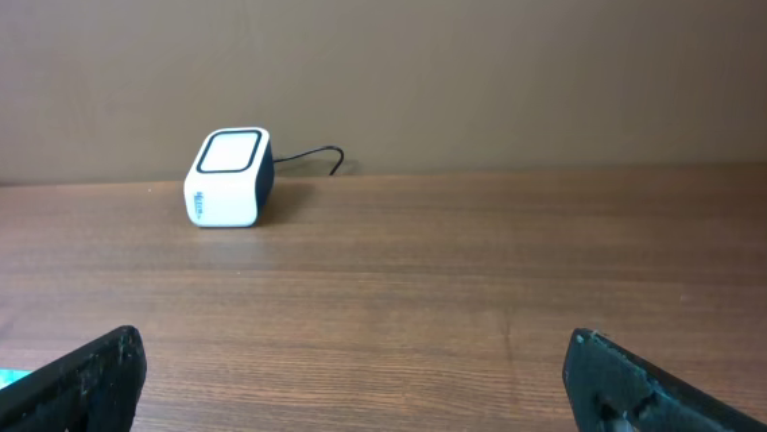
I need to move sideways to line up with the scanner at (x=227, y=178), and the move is 15.1 centimetres to the left.
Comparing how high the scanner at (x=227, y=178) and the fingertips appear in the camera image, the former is higher.
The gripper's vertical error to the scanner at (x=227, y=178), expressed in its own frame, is 13.1 centimetres down.
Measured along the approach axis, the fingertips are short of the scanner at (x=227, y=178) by 39.5 centimetres.
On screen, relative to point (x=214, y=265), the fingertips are lower.
